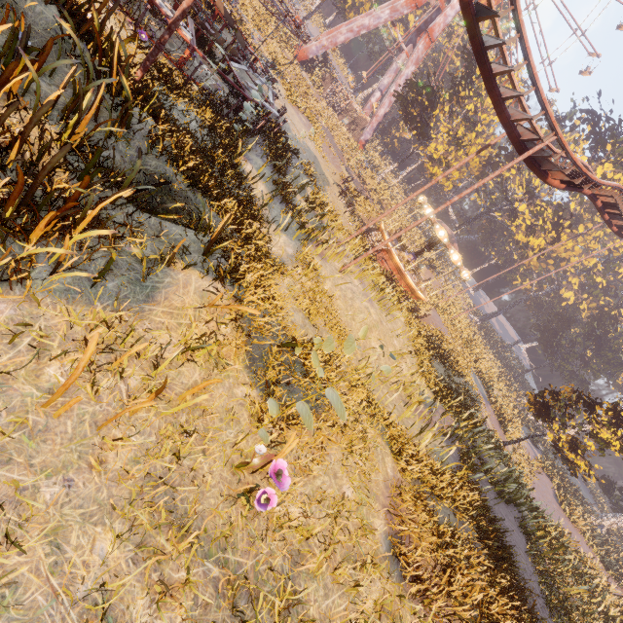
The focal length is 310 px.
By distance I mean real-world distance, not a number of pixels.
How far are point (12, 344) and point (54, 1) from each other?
7.23 metres

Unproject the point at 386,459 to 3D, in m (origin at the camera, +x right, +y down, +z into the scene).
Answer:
(1.88, 3.70, 7.76)

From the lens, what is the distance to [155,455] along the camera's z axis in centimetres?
356

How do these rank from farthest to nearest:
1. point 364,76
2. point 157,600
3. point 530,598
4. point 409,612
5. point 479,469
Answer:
1. point 364,76
2. point 479,469
3. point 530,598
4. point 409,612
5. point 157,600

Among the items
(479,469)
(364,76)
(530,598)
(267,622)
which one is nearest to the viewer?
(267,622)

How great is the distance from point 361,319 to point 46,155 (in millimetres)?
11532

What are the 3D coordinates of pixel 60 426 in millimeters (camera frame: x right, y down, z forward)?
(-2571, 1183, 3195)

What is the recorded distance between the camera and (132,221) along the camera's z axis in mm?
5398

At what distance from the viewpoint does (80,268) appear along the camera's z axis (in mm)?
4254

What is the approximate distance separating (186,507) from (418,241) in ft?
167

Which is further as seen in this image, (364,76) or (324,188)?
(364,76)

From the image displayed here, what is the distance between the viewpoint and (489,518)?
986 centimetres

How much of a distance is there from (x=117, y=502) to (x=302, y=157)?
841 inches

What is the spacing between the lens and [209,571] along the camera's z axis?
11.5 ft

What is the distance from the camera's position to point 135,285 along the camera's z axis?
471 centimetres

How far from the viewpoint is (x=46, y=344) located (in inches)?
137

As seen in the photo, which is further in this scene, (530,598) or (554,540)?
(554,540)

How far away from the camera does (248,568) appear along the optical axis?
388 cm

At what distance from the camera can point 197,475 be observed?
4066 millimetres

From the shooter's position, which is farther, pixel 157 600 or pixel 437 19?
pixel 437 19

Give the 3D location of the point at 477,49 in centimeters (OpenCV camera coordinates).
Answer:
(549, -867, 1030)

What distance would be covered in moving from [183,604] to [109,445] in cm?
176

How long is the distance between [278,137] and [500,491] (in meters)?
20.3
